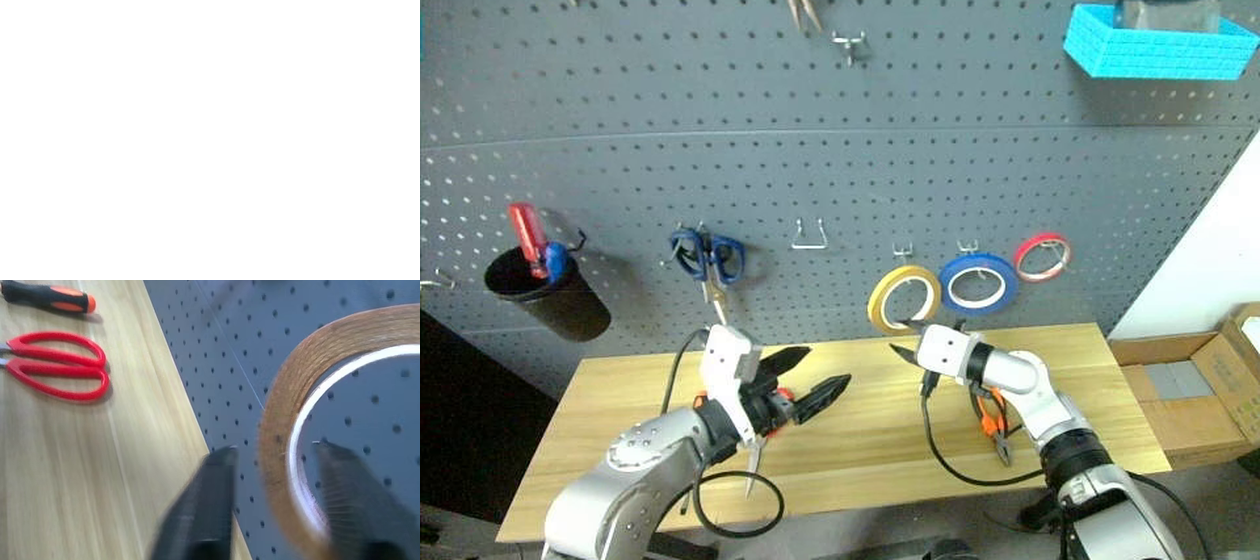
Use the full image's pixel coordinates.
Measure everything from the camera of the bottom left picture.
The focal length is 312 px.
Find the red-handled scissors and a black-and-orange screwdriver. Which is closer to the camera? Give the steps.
Red-handled scissors: at (55, 364), depth ≈ 28.4 cm
Black-and-orange screwdriver: at (47, 295), depth ≈ 31.6 cm
Comparison: 28.4 < 31.6
Closer: red-handled scissors
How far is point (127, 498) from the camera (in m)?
0.254
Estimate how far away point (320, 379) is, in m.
0.110
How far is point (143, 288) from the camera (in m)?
0.470
